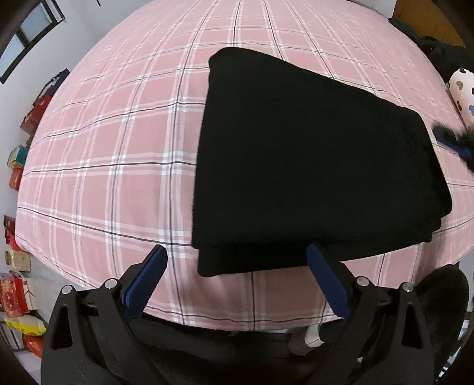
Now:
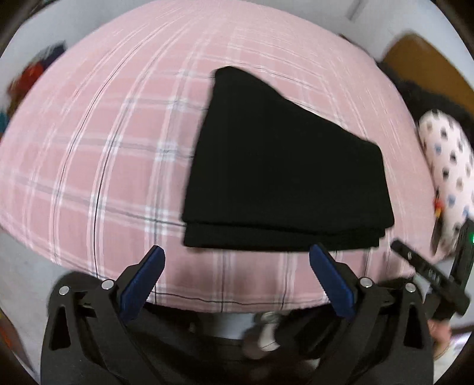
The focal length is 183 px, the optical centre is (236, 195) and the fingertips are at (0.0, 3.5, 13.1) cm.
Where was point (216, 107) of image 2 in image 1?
[214, 98]
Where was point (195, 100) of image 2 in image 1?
[197, 96]
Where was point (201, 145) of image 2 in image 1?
[202, 148]
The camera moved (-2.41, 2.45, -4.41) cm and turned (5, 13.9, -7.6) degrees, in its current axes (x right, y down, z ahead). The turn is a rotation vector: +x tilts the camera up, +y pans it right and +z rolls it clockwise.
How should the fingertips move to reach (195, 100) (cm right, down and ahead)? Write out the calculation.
Same point in image 1: (197, 96)
Lens distortion: too large to triangulate
Depth by eye: about 27.3 cm
Right of the camera: about -6.9 cm
Down from the camera: about -16.0 cm
Offset = (right, down, depth) - fingertips = (-6.9, -16.0, 27.3) - (0.0, 3.5, 13.1) = (-6.9, -19.5, 14.2) cm
Is that point where the fingertips would close? no
